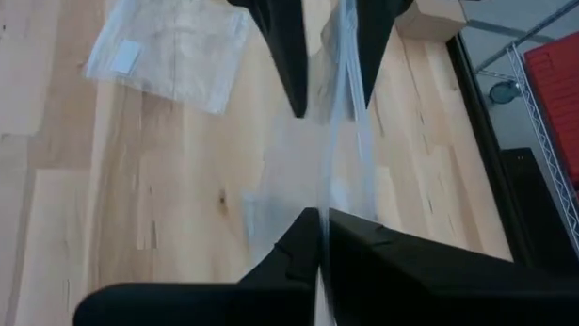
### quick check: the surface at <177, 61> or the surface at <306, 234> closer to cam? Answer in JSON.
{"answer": "surface at <306, 234>"}

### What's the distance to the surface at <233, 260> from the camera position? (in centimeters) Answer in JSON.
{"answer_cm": 31.1}

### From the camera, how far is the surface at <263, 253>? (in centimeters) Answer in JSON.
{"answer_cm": 32.4}

